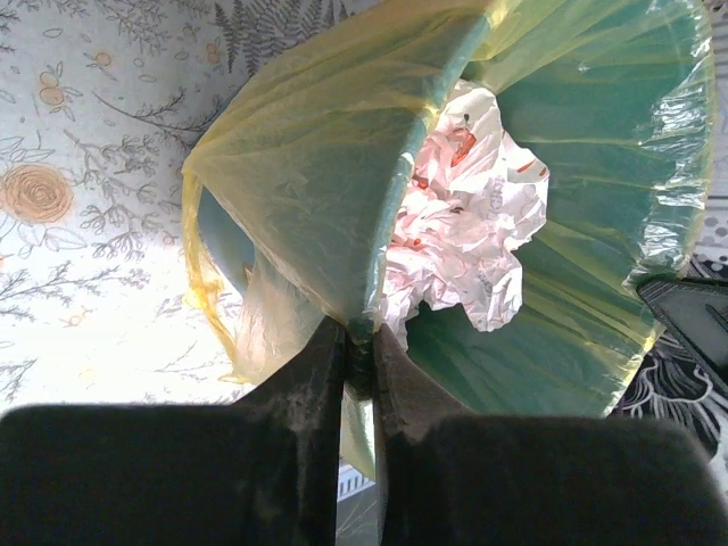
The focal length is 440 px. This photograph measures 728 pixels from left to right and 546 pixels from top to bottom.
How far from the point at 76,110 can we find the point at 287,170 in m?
0.234

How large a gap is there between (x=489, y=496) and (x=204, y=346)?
0.403 metres

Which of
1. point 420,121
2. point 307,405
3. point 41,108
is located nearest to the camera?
point 307,405

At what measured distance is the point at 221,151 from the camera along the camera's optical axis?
0.597 feet

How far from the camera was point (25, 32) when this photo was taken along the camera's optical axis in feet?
0.889

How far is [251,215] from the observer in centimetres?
16.4

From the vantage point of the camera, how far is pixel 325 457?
87 mm

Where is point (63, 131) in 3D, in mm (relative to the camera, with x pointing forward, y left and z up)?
(294, 202, 101)

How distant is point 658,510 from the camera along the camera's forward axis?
0.031 metres

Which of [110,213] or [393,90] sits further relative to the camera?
[110,213]

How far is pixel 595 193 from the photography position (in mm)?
291

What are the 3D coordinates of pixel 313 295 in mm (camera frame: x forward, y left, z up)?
(146, 16, -5)

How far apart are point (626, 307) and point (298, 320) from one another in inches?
8.90

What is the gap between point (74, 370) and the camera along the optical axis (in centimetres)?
33.4

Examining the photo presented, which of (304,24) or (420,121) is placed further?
(304,24)

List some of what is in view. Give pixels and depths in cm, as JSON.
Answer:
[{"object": "bag", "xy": [319, 171], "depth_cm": 14.4}]

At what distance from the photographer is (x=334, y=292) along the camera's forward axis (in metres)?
0.138

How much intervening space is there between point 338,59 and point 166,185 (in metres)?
0.241
